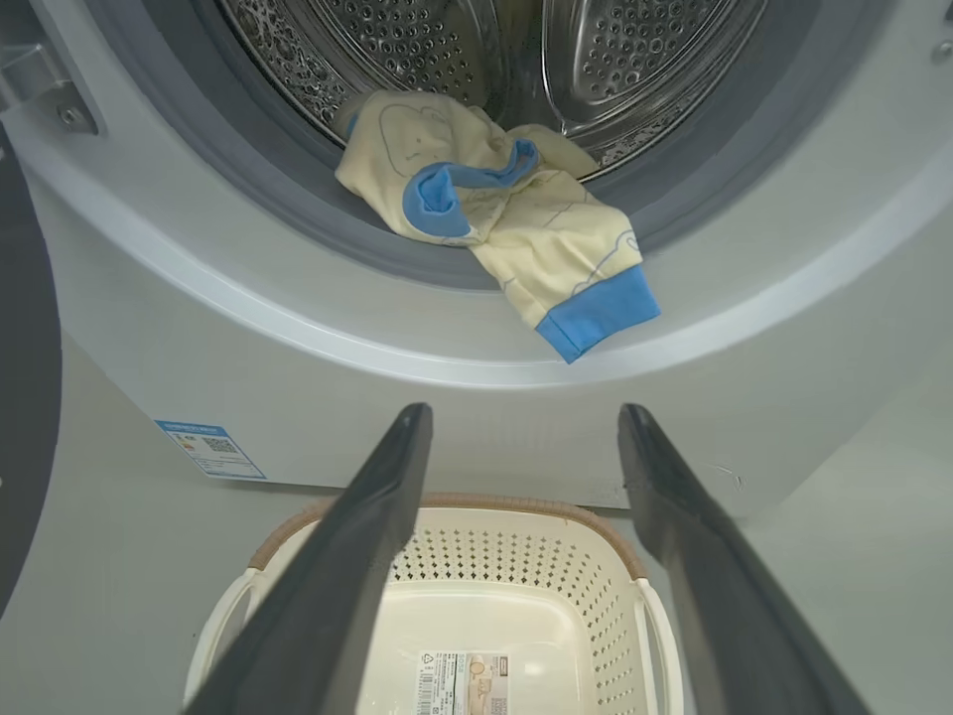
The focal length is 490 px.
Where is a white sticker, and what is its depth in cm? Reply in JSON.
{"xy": [461, 681], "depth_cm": 41.6}
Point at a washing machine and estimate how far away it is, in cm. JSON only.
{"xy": [849, 147], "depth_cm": 22.1}
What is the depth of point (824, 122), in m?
0.215
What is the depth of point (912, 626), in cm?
46.0
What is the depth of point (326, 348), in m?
0.335
